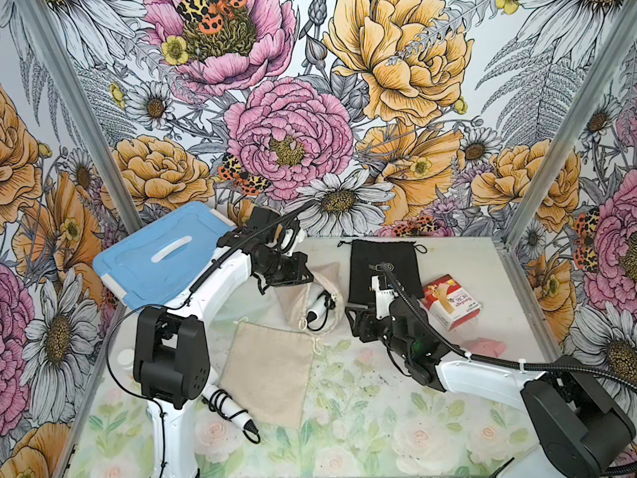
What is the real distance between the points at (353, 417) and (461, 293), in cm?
45.2
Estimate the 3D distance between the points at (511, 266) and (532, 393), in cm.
83.1
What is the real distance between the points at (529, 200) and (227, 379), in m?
0.99
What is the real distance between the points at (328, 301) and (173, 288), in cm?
36.8
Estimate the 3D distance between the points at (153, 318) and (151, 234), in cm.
53.7
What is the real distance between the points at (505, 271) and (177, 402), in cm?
100.4
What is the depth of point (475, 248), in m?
1.24
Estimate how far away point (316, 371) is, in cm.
94.9
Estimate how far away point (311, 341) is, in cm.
99.3
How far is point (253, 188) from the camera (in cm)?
114.4
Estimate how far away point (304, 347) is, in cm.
98.5
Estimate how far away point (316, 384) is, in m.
0.93
